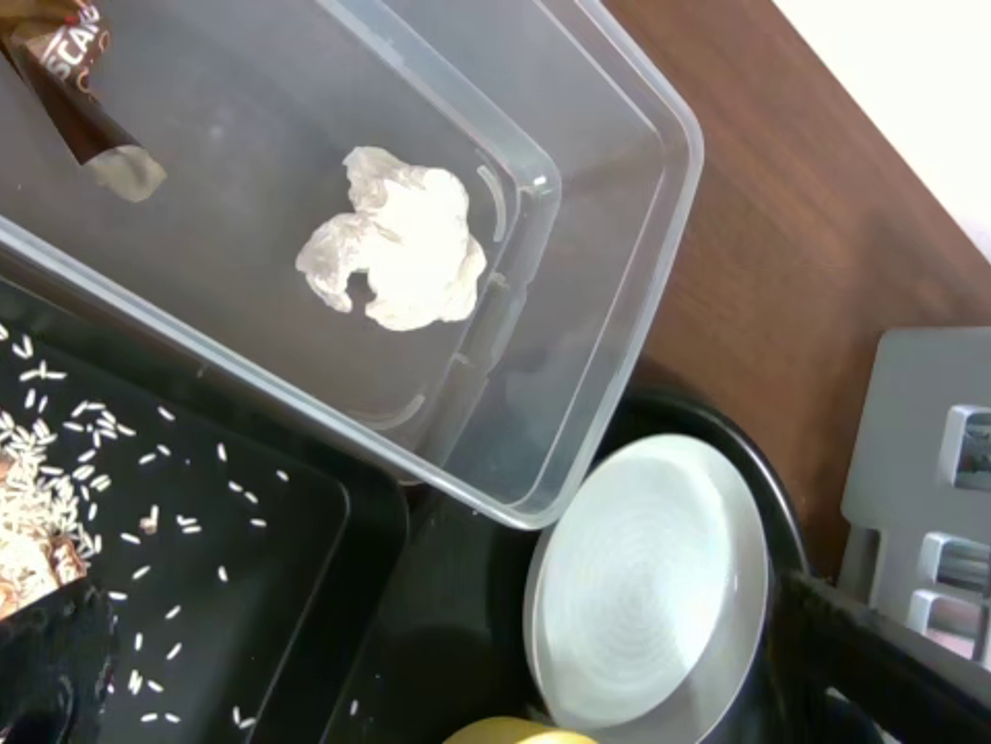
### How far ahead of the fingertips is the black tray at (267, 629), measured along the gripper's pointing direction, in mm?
roughly 137 mm

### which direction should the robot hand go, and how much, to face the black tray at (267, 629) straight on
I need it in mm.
left 75 mm, down 151 mm

